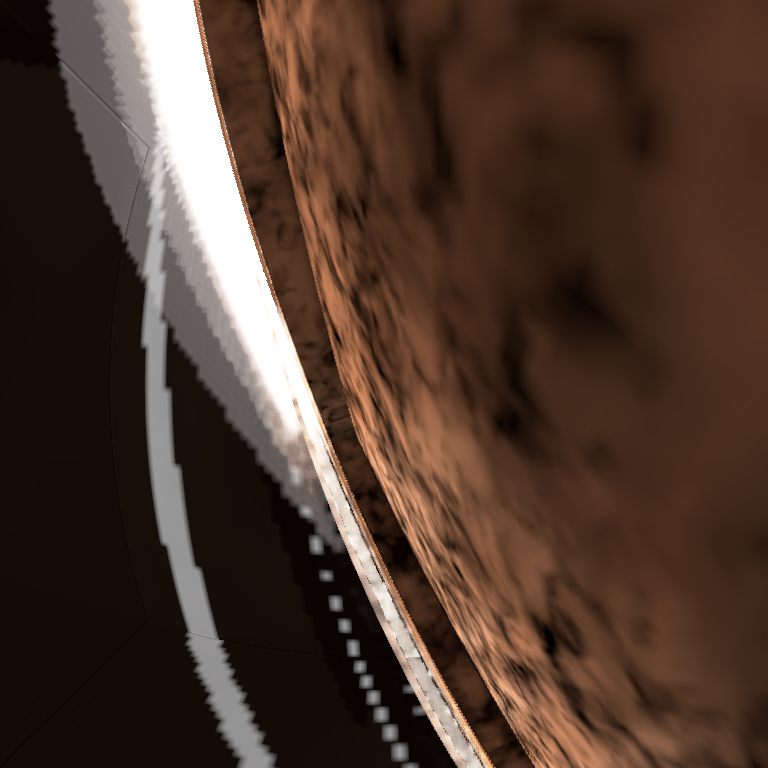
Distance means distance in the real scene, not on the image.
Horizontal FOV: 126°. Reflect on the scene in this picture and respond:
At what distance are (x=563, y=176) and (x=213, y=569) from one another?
10.4cm

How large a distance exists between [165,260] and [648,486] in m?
0.167

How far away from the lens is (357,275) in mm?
162

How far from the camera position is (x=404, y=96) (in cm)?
6.0

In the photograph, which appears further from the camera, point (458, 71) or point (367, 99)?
point (367, 99)

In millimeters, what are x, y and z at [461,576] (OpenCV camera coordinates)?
(49, 121, 192)

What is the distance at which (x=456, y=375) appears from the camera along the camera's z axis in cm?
9.9

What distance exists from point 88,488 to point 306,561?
160 mm

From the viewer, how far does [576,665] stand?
7.6cm

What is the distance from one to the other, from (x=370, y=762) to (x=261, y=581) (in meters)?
0.087

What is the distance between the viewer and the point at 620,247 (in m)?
0.034

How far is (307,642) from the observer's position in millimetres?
104

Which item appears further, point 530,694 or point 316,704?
point 530,694

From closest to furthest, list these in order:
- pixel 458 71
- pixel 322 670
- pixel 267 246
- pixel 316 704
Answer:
pixel 458 71 → pixel 316 704 → pixel 322 670 → pixel 267 246

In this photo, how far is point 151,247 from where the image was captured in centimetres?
10.4

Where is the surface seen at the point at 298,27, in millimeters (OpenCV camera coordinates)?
(-37, -153, 90)

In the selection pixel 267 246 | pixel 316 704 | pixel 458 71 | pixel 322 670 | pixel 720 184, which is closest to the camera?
pixel 720 184

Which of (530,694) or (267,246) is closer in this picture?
(530,694)

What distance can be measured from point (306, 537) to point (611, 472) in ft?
0.668

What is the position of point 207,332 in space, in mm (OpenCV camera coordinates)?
(-90, -26, 162)

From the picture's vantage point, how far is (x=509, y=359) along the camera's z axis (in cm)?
7.0

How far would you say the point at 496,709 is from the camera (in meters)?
0.259

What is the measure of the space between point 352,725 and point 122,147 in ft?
0.768
